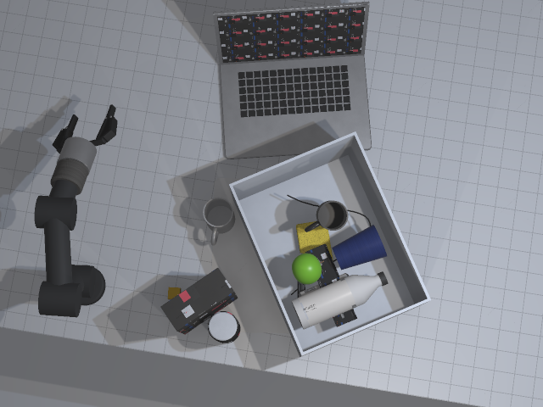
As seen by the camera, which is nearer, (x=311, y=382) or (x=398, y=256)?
(x=398, y=256)

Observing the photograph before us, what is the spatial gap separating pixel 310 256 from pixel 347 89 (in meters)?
0.453

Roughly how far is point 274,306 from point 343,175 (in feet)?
1.146

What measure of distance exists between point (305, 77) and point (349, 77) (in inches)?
4.17

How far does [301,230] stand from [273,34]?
1.502 feet

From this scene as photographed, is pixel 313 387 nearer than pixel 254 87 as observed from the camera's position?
No

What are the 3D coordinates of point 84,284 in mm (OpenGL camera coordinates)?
(-409, -177, -2370)

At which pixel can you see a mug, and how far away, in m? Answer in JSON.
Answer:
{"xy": [218, 217], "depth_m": 2.560}

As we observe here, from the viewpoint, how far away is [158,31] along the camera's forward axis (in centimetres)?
263.7

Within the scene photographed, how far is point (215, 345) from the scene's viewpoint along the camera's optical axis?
8.263ft

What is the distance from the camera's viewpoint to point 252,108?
2593mm

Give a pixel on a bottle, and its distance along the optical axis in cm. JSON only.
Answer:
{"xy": [336, 298], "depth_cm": 236.4}

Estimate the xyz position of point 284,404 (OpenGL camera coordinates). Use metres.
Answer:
(0.038, -0.584, -3.159)

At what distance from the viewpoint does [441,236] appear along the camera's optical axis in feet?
8.378

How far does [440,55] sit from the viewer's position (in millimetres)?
2622

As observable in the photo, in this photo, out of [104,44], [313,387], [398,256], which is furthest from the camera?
[313,387]

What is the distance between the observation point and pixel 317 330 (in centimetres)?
251.8

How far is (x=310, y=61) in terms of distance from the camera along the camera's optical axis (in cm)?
261.0

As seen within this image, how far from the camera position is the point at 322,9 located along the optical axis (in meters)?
2.424
